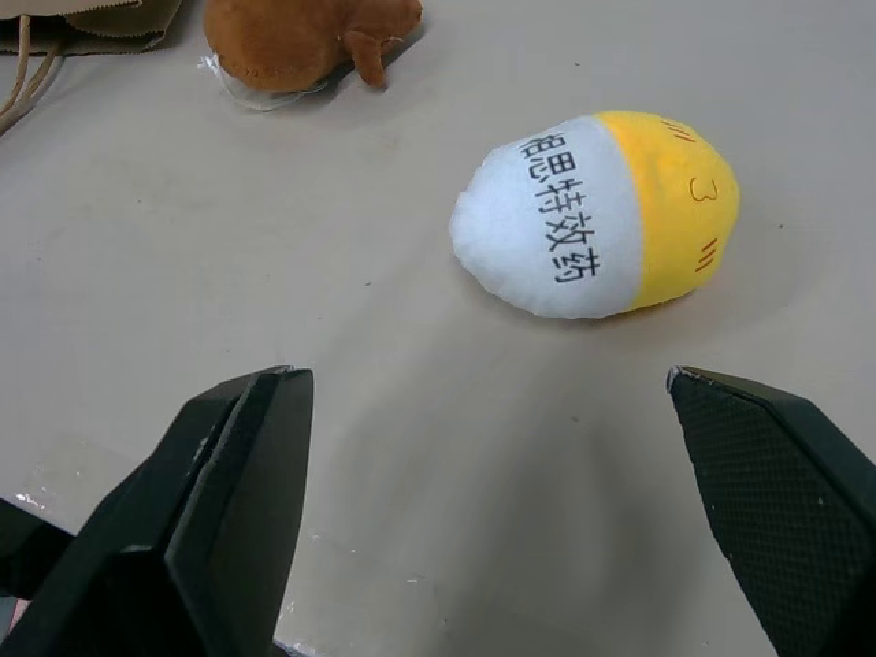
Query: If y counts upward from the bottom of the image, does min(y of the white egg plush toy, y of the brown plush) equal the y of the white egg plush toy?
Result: yes
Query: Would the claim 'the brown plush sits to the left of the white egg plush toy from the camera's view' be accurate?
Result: yes
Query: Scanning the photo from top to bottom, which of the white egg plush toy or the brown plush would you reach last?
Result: the white egg plush toy
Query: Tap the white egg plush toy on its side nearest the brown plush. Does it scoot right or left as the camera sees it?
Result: right
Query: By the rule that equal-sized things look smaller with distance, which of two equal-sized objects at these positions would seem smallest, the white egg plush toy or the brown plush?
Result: the brown plush
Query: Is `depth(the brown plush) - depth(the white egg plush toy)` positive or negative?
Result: positive
